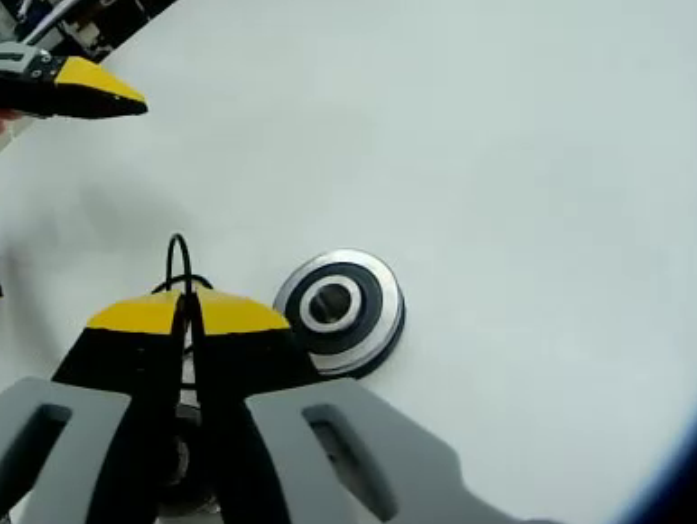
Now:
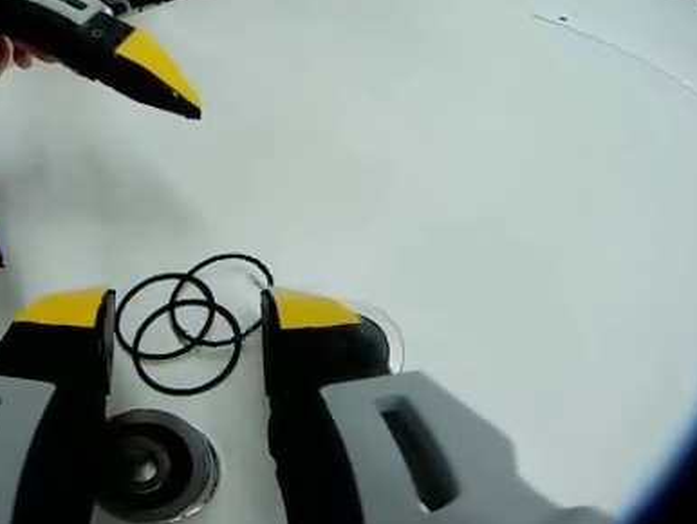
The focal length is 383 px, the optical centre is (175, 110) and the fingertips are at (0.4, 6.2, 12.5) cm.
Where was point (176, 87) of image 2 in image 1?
[117, 92]
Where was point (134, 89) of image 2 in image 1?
[85, 109]
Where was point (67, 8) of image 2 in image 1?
[9, 63]
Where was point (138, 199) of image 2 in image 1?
[139, 219]
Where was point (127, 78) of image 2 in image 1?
[75, 102]
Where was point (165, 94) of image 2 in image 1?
[108, 101]
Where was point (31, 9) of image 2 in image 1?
out of view
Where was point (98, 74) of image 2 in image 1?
[53, 110]
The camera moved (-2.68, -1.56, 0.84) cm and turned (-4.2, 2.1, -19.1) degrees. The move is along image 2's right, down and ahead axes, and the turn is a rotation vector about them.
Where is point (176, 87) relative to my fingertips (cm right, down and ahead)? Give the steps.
In image 1: (117, 92)
Lens distortion: small
Corrected for the turn = (117, 92) rotated by (4.2, -2.1, 19.1) degrees = (116, 43)
Disparity in x = 116 - 176 = -60 px
Pixels from centre = 116 - 175 = -59 px
Depth = (focal length * move right - pixels from centre * move ahead) / disparity = (383 * (-2.68) - (-59) * 0.84) / (-60) = (-1026.44 - (-49.56)) / (-60) = -976.88 / (-60) = 16.3 cm
Right of the camera = (x - centre x) * depth / focal length = (176 - 175) * 16.3 / 383 = 0.0 cm
Down from the camera = (y - centre y) * depth / focal length = (87 - 110) * 16.3 / 383 = -1.0 cm
Offset = (right, down, depth) - fingertips = (0.0, -1.0, 16.3) - (0.4, 6.2, 12.5) = (-0.4, -7.2, 3.8) cm
If I closed now, would that point be between the fingertips? no
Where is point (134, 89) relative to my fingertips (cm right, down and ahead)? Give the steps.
In image 1: (85, 109)
Lens distortion: small
Corrected for the turn = (85, 109) rotated by (4.2, -2.1, 19.1) degrees = (80, 49)
Disparity in x = 80 - 134 = -54 px
Pixels from centre = 80 - 175 = -95 px
Depth = (focal length * move right - pixels from centre * move ahead) / disparity = (383 * (-2.68) - (-95) * 0.84) / (-54) = (-1026.44 - (-79.8)) / (-54) = -946.64 / (-54) = 17.5 cm
Right of the camera = (x - centre x) * depth / focal length = (134 - 175) * 17.5 / 383 = -1.9 cm
Down from the camera = (y - centre y) * depth / focal length = (89 - 110) * 17.5 / 383 = -1.0 cm
Offset = (right, down, depth) - fingertips = (-1.9, -1.0, 17.5) - (0.4, 6.2, 12.5) = (-2.3, -7.2, 5.0) cm
If I closed now, would that point be between the fingertips? no
